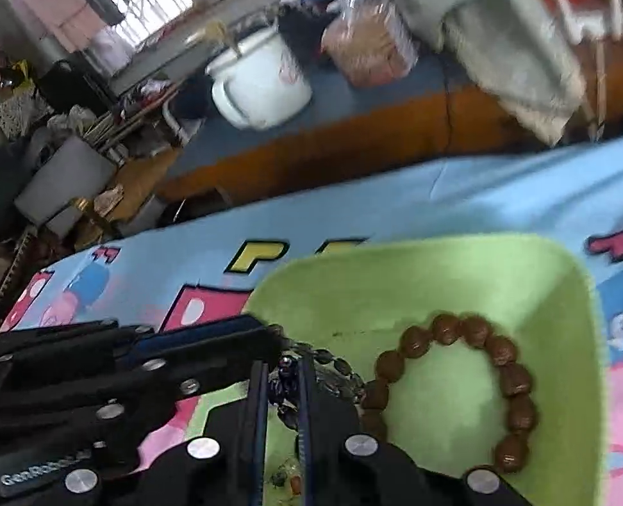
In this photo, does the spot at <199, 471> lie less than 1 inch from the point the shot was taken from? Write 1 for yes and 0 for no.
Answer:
0
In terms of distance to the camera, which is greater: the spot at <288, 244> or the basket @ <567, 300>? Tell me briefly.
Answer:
The spot at <288, 244> is farther.
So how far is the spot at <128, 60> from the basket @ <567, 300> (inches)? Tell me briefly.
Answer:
Looks like 86.6 inches.
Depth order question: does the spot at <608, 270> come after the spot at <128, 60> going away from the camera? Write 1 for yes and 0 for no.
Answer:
0
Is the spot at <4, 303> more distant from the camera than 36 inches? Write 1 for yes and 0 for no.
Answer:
1
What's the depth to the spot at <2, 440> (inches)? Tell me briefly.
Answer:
Approximately 2.7 inches.
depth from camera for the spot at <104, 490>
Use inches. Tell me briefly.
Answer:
I'd estimate 2.4 inches.
